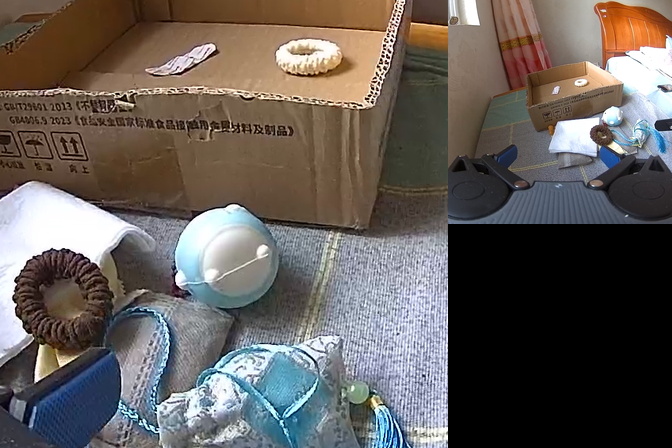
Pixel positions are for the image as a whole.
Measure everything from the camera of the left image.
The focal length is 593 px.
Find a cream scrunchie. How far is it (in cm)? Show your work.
Position in the image: (307, 56)
Opposite edges: (275, 57), (342, 57)
Span in the image = 342 - 275 = 67 px
Physical span ≈ 4.8 cm
Depth = focal length × physical span / span in the image = 593 × 4.8 / 67 = 42.5 cm
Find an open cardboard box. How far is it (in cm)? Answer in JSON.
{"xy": [190, 144], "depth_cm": 28.7}
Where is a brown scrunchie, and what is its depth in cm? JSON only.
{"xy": [65, 286], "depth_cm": 24.8}
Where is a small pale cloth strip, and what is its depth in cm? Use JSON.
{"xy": [182, 59], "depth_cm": 43.2}
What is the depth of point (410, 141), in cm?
37.2
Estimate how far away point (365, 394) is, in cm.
22.8
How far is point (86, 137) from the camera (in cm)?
29.6
